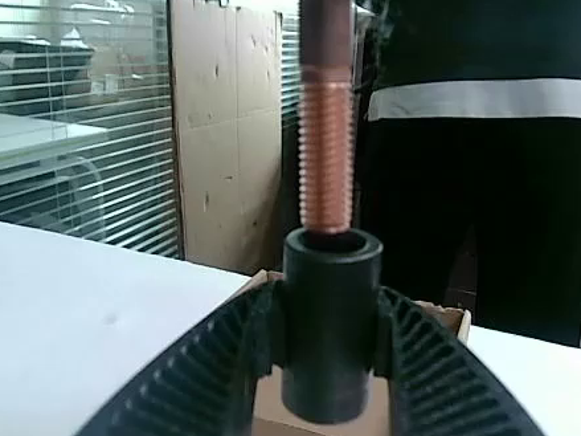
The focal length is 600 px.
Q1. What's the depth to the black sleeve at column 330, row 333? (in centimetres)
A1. Roughly 13.3 centimetres.

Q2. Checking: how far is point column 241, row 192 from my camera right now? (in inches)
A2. That's 58.1 inches.

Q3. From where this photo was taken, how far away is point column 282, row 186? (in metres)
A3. Around 1.687 metres.

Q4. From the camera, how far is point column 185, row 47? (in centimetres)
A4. 122.8 centimetres from the camera.

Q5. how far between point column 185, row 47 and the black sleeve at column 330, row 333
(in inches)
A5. Roughly 46.3 inches in a straight line.

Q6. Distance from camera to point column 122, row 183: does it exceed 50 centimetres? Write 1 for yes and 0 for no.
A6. 1

